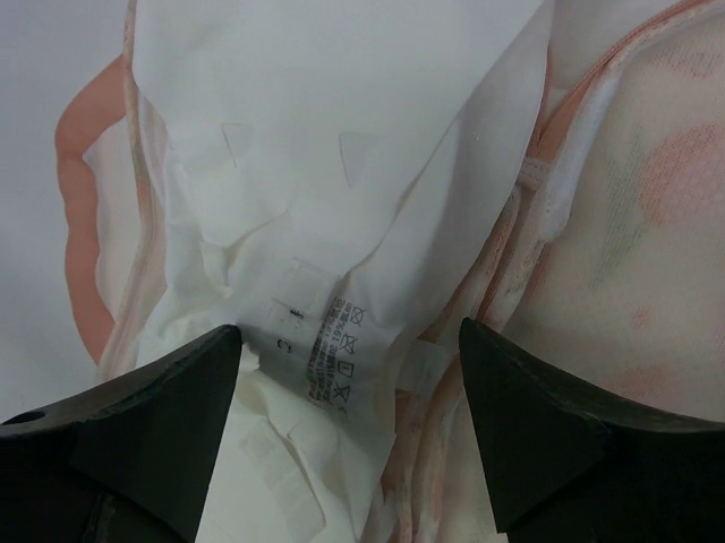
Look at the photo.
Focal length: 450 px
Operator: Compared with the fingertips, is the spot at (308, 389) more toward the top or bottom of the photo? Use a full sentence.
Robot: The spot at (308, 389) is nearer the bottom of the photo than the fingertips.
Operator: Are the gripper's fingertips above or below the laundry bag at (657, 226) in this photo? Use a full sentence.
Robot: In the photo, the gripper's fingertips are below the laundry bag at (657, 226).
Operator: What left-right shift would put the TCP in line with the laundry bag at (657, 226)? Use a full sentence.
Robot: Seen from the wrist camera, the laundry bag at (657, 226) is offset from the fingertips by 0.093 metres right.
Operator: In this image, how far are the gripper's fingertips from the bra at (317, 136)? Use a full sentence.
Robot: The Euclidean distance from the gripper fingertips to the bra at (317, 136) is 0.064 metres.
